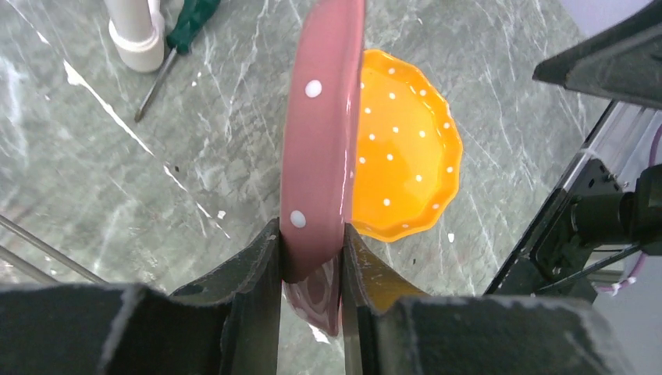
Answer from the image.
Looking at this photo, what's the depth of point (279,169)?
Somewhere near 31.9 cm.
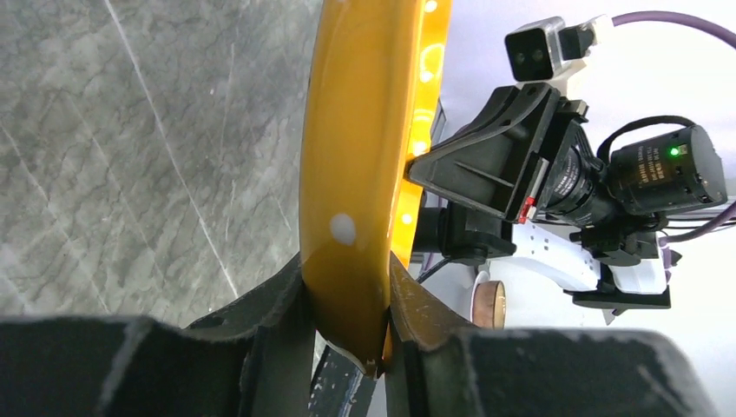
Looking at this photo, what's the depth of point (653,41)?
Somewhere near 50.2 cm.
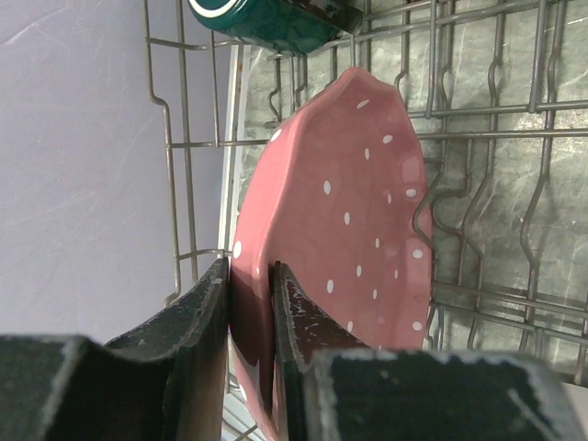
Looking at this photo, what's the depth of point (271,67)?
Somewhere near 35.0 cm.
